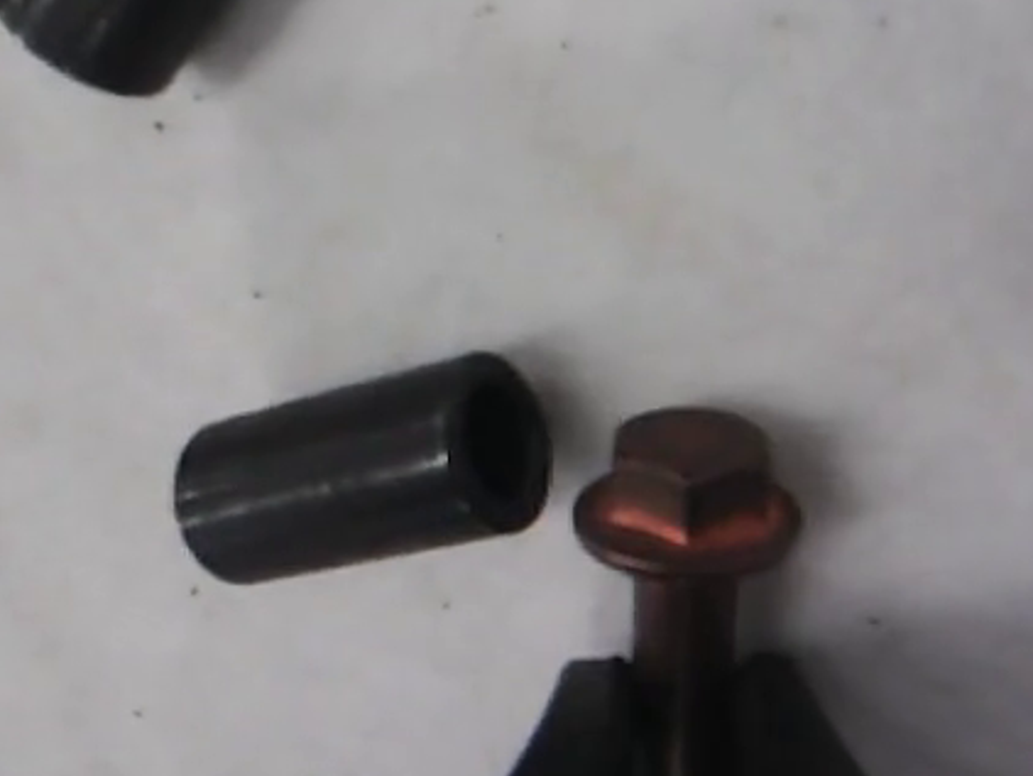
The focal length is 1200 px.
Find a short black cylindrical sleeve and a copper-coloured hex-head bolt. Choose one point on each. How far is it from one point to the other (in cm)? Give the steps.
Short black cylindrical sleeve: at (363, 493), depth: about 9.8 cm
Copper-coloured hex-head bolt: at (684, 505), depth: about 9.3 cm
Difference in the image plane: about 2.6 cm
Depth difference = 9.8 - 9.3 = 0.5 cm
Total distance = sqrt(difference in the image plane^2 + depth difference^2) = sqrt(2.6^2 + 0.5^2) = 2.6 cm
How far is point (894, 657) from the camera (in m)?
0.107
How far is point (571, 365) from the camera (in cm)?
11.0
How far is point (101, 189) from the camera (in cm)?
12.5
